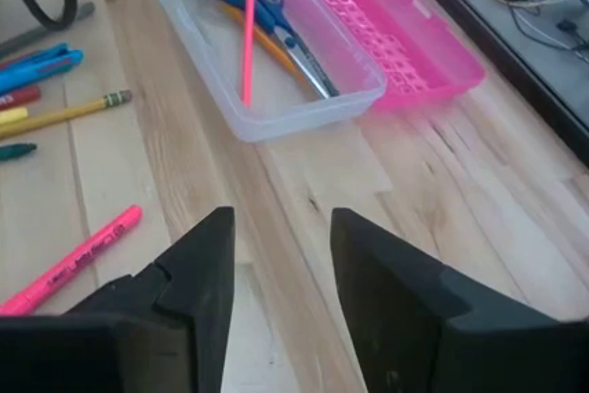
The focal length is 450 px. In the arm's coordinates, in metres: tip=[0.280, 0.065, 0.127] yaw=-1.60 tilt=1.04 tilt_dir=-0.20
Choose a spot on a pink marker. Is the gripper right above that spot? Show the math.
Pink marker: pixel (68, 262)
Where the gripper would land: (181, 362)
Offset right in the picture: about -0.063 m
Offset up in the picture: about 0.043 m
Picture right, in the arm's axes = (cos(yaw), sin(yaw)) = (cos(-1.60), sin(-1.60)) = (-0.029, -1.000)
Picture up, in the arm's axes = (-sin(yaw), cos(yaw)) = (1.000, -0.029)
Move = offset right * picture right + offset up * picture up = -0.063 * (-0.029, -1.000) + 0.043 * (1.000, -0.029) = (0.045, 0.062) m
Target = tip + move = (0.280, 0.065) + (0.045, 0.062) = (0.325, 0.127) m
Length of the move = sqrt(0.045^2 + 0.062^2) = 0.077 m
Lined up (within 0.02 m)? 0.077 >= 0.02, so no
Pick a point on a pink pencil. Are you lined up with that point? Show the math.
Pink pencil: pixel (248, 33)
Where the gripper would land: (181, 362)
Offset right in the picture: about 0.034 m
Offset up in the picture: about 0.253 m
Picture right, in the arm's axes = (cos(yaw), sin(yaw)) = (cos(-1.60), sin(-1.60)) = (-0.029, -1.000)
Picture up, in the arm's axes = (-sin(yaw), cos(yaw)) = (1.000, -0.029)
Move = offset right * picture right + offset up * picture up = 0.034 * (-0.029, -1.000) + 0.253 * (1.000, -0.029) = (0.252, -0.041) m
Target = tip + move = (0.280, 0.065) + (0.252, -0.041) = (0.532, 0.024) m
Length of the move = sqrt(0.252^2 + (-0.041)^2) = 0.255 m
Lined up (within 0.02 m)? 0.255 >= 0.02, so no
